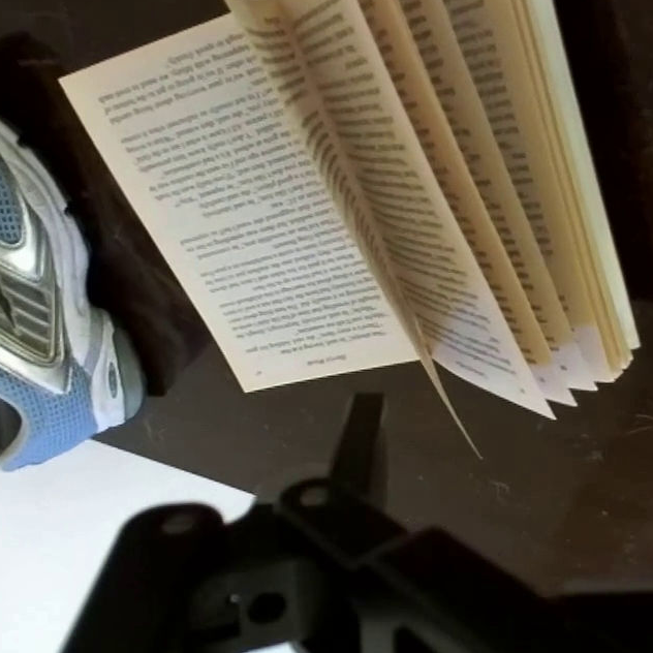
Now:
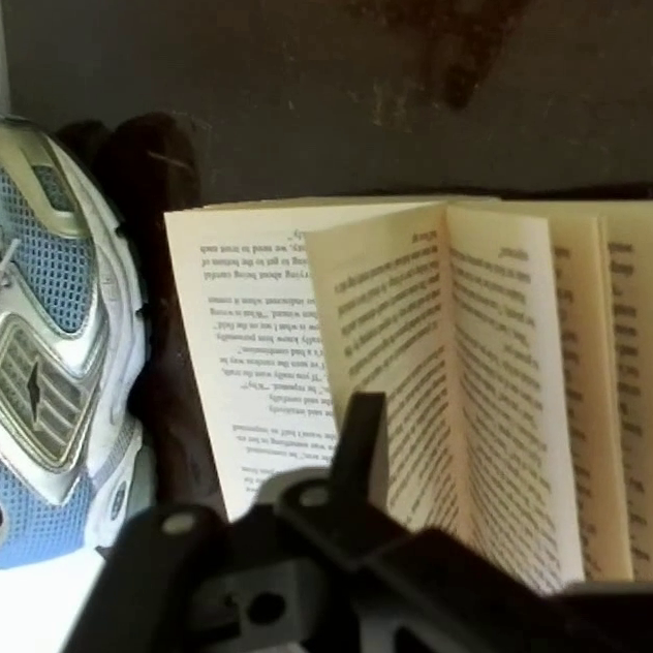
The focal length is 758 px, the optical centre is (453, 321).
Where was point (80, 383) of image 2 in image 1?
[40, 286]
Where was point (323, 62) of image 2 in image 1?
out of view
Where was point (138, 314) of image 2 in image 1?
[67, 213]
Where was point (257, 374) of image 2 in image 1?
[183, 190]
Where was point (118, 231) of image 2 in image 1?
[20, 143]
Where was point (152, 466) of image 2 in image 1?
[130, 345]
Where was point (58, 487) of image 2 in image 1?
[57, 378]
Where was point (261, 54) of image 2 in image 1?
out of view
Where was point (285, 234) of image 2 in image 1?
[162, 63]
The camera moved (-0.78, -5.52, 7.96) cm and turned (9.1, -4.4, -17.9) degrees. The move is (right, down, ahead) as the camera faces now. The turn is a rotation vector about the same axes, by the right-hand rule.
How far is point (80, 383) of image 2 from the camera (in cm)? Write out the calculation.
In image 1: (40, 286)
Lens distortion: small
Corrected for the turn = (40, 286) rotated by (-9.1, 4.4, 17.9) degrees = (125, 292)
Parallax in y = 292 − 383 = -91 px
Pixels from centre = 292 − 321 = -29 px
Depth = (focal length × move down − pixels from centre × move ahead) ÷ parallax = (758 × (-5.52) − (-29) × 7.96) ÷ (-91) = (-4184.16 − (-230.84)) ÷ (-91) = -3953.32 ÷ (-91) = 43.4 cm
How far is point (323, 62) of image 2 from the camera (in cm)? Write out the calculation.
In image 1: out of view, so can't triangulate
Depth ≈ 31.7 cm
